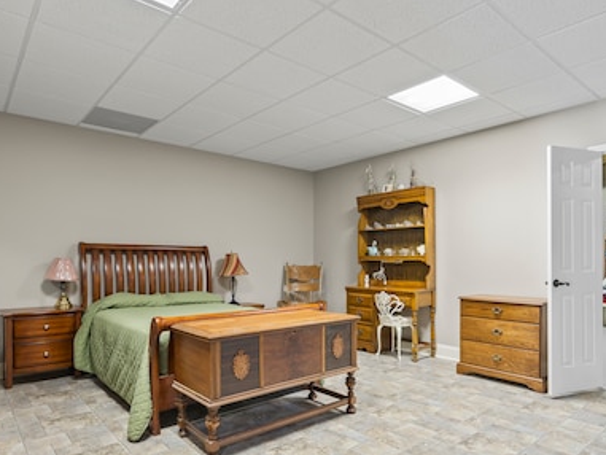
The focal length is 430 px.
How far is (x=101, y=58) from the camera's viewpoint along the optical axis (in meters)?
3.28

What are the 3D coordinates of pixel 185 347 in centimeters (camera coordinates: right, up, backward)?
(-80, -83, -286)

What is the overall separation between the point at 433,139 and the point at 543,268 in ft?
6.55

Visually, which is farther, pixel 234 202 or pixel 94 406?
pixel 234 202

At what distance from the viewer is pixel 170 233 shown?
555 centimetres

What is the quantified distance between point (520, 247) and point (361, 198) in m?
2.13

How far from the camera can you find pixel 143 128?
16.2ft

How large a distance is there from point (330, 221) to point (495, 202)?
2692 millimetres

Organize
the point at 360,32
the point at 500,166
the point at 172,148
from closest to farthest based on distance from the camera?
the point at 360,32 < the point at 500,166 < the point at 172,148

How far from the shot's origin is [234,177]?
624 centimetres

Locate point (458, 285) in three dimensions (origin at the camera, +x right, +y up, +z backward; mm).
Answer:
(1899, -721, -5105)

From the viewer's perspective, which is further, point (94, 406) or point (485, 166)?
point (485, 166)

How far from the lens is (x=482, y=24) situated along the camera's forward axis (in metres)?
2.79

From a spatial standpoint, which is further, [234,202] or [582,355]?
[234,202]

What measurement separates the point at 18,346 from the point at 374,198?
4347 mm

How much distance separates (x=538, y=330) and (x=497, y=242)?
3.97 ft

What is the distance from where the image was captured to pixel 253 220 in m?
6.39

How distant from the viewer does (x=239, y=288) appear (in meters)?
6.17

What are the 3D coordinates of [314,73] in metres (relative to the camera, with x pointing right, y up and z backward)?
(0.09, 1.22, -3.54)

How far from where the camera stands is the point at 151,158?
5476 millimetres

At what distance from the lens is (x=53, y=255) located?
468cm

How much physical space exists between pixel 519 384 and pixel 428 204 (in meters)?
2.30

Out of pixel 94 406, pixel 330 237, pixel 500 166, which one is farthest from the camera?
pixel 330 237
